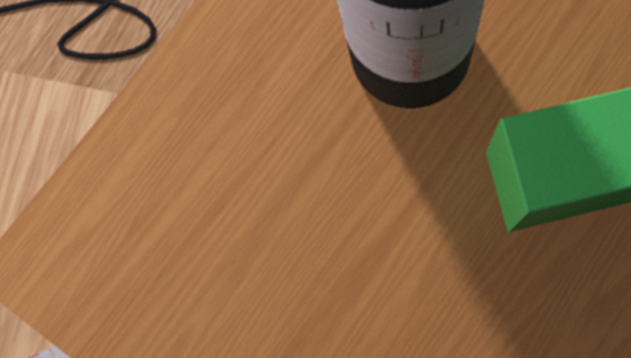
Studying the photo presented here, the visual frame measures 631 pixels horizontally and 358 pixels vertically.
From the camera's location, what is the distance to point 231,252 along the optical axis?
0.362 meters

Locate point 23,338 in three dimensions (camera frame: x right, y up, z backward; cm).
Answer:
(-29.8, -16.5, -82.3)

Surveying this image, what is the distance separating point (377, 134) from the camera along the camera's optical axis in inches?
14.36

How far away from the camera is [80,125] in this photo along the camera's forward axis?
0.862 meters

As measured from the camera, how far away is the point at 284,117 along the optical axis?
0.372 m

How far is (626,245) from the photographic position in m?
0.340

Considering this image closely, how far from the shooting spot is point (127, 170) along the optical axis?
376 mm

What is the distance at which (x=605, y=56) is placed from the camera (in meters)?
0.359

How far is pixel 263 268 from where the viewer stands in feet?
1.177

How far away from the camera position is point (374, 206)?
0.358 m
